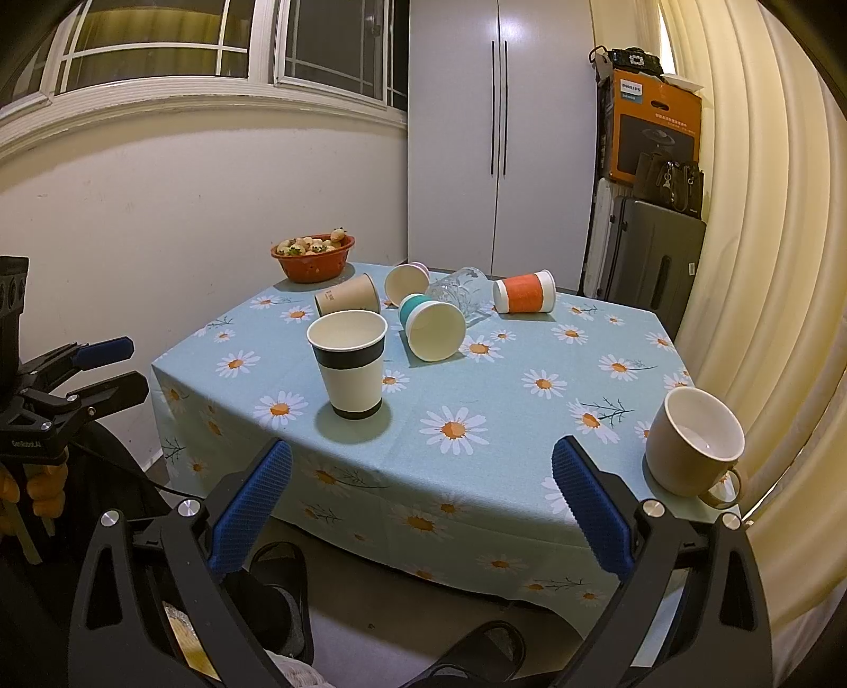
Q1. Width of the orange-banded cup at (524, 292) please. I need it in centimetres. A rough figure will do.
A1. 6 centimetres

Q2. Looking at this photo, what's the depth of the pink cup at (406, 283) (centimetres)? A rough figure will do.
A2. 52 centimetres

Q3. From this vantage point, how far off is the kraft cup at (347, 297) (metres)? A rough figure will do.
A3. 0.47 metres

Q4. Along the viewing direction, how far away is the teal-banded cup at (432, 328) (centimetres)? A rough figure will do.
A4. 39 centimetres

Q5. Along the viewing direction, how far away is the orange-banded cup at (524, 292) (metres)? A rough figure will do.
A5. 0.49 metres

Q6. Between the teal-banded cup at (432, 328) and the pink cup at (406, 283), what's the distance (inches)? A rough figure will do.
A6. 6 inches

